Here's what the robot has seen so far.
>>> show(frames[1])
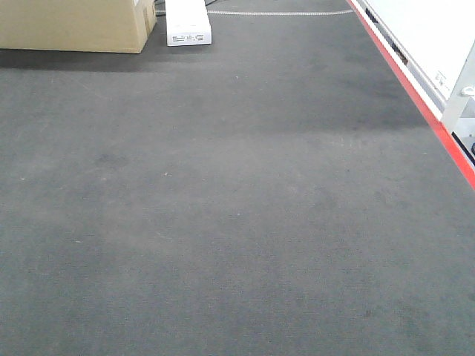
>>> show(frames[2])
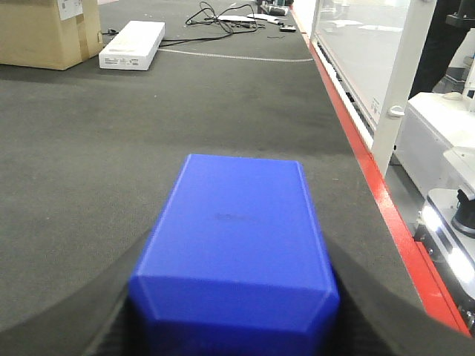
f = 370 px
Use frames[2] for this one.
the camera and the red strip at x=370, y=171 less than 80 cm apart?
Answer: yes
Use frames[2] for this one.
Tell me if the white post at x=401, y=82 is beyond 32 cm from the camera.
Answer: yes
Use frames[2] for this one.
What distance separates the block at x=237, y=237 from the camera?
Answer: The camera is 9.2 cm from the block at x=237, y=237.
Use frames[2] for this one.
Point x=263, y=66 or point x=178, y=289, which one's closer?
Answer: Point x=178, y=289, it seems.
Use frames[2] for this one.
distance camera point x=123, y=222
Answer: 49.5 cm from the camera.
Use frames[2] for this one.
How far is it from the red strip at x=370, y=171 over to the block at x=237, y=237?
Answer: Estimated: 61.4 cm.
